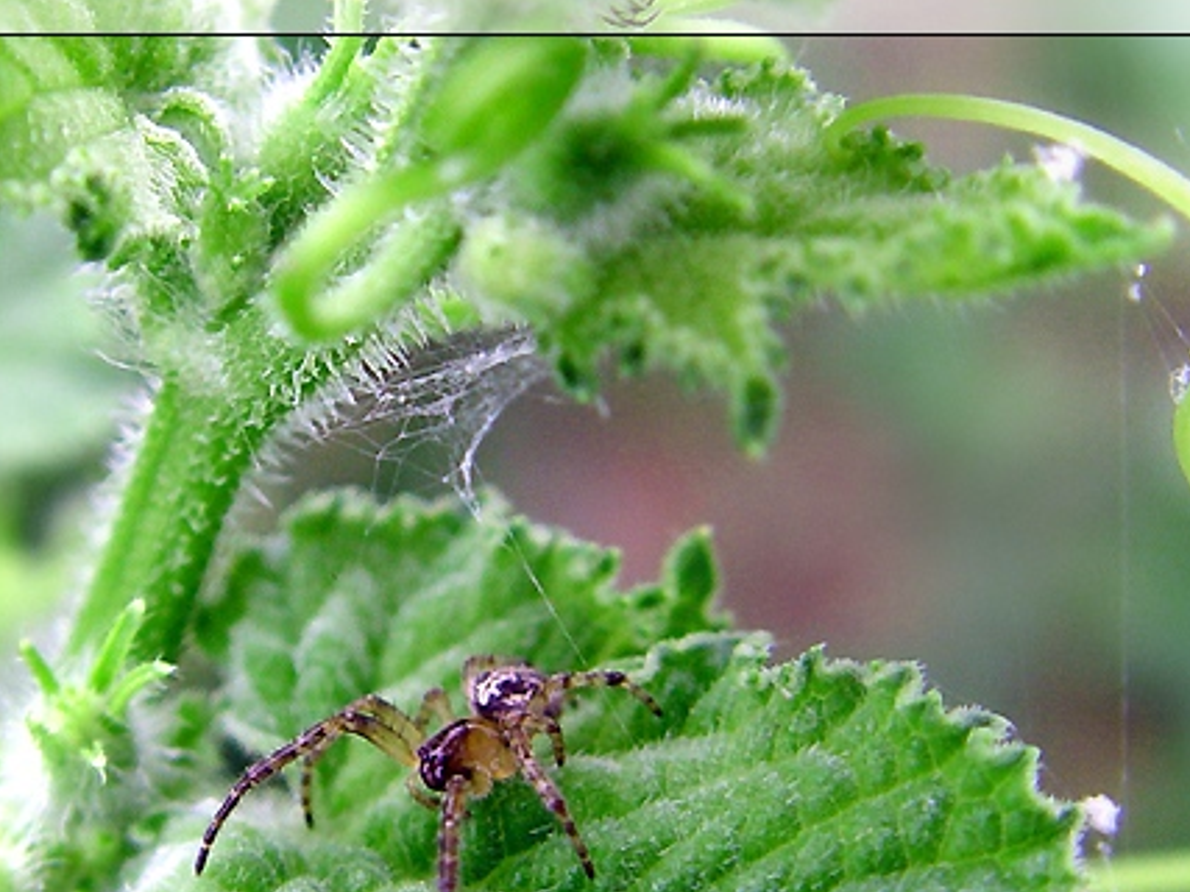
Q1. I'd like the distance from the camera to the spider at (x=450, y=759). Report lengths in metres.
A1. 0.091 m.

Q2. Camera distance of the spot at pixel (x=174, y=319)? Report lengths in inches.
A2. 3.4 in.

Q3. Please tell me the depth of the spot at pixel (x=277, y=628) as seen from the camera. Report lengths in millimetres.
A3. 98 mm.

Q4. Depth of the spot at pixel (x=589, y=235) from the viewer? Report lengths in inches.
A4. 3.0 in.

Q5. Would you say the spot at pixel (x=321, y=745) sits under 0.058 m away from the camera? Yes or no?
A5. No.

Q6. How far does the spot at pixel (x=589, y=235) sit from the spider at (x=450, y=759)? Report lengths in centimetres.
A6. 2.2 cm.

